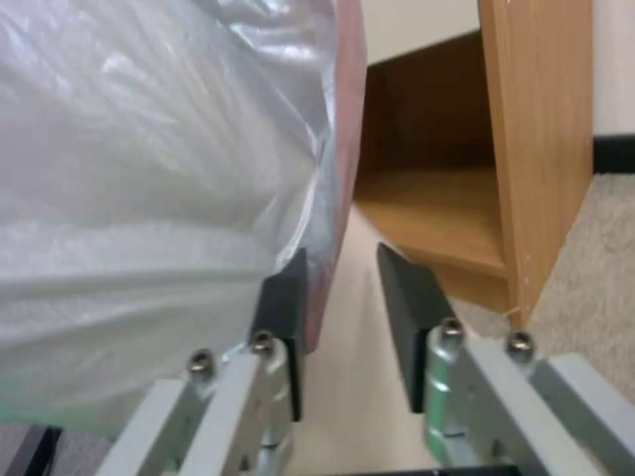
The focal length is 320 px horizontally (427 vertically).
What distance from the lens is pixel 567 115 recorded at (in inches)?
18.30

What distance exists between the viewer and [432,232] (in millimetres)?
521

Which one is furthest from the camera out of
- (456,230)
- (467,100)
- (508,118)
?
(467,100)

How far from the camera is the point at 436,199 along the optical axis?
582 millimetres

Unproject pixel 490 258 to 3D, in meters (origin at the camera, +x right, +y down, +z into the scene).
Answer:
(0.232, 0.019, 0.430)

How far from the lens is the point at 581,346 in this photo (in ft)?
1.22

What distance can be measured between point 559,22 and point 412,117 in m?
0.38

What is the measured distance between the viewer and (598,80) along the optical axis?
519 millimetres

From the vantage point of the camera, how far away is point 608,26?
1.584 ft

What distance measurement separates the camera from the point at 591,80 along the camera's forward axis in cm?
52.2

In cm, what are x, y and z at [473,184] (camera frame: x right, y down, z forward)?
(27.6, -7.4, 56.7)

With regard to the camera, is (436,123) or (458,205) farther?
(436,123)

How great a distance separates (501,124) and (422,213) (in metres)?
0.23

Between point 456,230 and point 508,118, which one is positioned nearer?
point 508,118

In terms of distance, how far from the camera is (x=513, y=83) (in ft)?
1.15

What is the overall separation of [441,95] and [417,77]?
0.06 meters

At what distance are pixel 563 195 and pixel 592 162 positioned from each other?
156 mm

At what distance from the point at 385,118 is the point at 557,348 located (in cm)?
55.8

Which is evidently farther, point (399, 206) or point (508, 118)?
point (399, 206)

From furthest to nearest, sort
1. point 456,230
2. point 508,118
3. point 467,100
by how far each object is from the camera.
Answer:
point 467,100 → point 456,230 → point 508,118

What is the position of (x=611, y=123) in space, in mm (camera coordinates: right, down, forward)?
(493, -147, 533)

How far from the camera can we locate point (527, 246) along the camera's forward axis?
411mm

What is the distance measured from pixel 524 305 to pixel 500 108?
0.661ft
